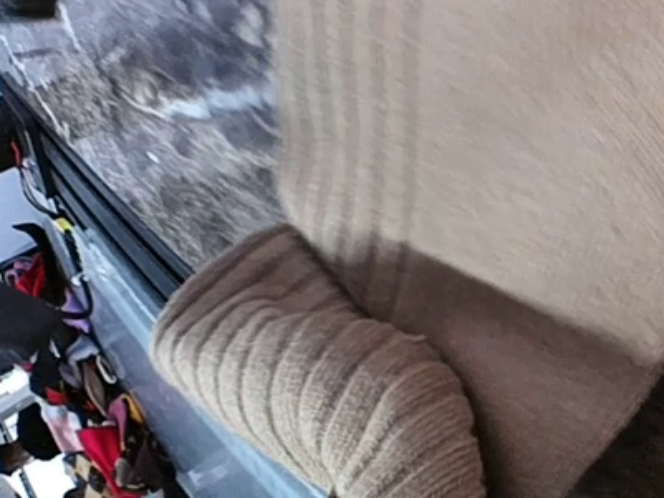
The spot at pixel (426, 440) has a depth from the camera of 7.3cm.
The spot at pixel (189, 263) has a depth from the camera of 20.3cm.
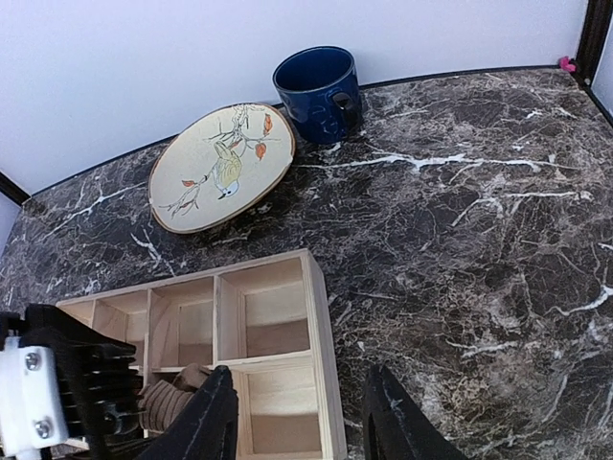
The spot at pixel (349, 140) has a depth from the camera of 36.9cm.
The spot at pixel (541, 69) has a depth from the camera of 34.2cm.
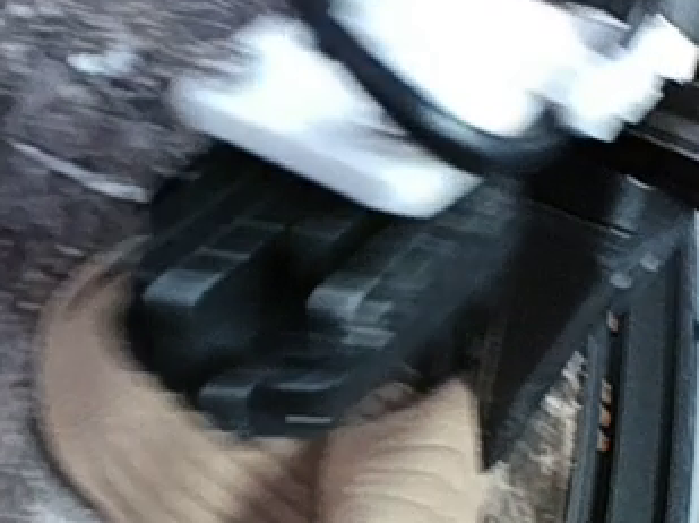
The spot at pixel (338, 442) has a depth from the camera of 16.8cm.
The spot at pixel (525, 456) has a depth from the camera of 21.8cm.
